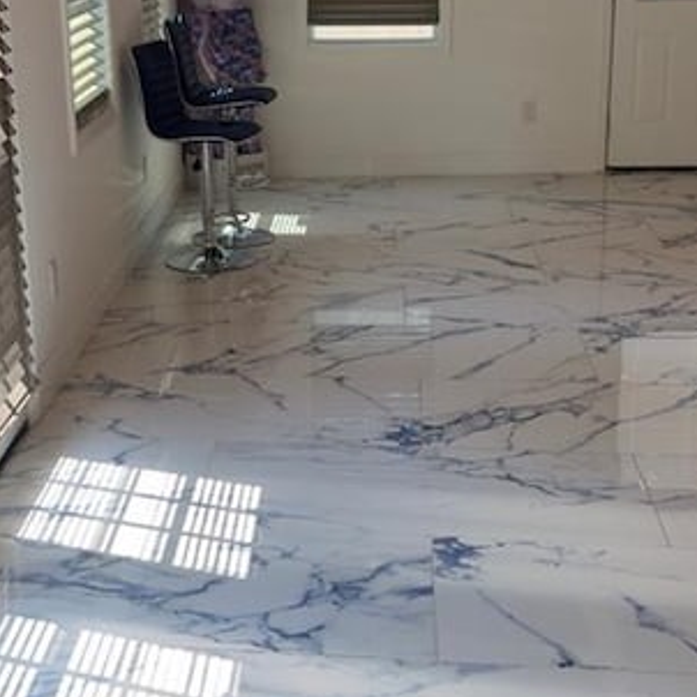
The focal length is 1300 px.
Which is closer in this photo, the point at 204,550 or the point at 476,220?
the point at 204,550

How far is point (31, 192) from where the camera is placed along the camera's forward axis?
3.73 metres

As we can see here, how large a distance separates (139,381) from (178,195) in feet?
9.00

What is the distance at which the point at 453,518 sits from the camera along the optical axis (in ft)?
10.7

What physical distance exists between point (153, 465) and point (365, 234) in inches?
102

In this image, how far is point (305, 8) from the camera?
6.80 meters

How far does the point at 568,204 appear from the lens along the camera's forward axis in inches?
254

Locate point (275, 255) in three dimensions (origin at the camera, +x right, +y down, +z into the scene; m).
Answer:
(-0.32, -0.41, 5.59)

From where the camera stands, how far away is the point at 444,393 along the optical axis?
4.06m

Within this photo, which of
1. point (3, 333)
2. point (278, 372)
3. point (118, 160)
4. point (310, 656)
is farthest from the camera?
point (118, 160)

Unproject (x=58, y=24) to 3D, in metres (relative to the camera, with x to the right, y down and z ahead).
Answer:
(-0.92, -1.03, 4.02)

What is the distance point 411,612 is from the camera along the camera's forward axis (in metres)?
2.83

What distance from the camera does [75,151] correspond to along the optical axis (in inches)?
169

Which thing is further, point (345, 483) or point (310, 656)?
point (345, 483)

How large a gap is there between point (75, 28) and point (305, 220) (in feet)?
6.39

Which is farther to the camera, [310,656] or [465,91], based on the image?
[465,91]

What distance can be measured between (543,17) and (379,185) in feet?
4.06

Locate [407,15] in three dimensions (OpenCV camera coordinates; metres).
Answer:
(0.31, -1.78, 6.84)

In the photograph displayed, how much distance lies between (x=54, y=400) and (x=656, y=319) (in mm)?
2159

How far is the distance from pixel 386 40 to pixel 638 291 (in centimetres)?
247

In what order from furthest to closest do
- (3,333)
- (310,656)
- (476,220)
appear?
(476,220), (3,333), (310,656)

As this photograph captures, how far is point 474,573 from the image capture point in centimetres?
300

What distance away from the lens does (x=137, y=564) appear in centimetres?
303
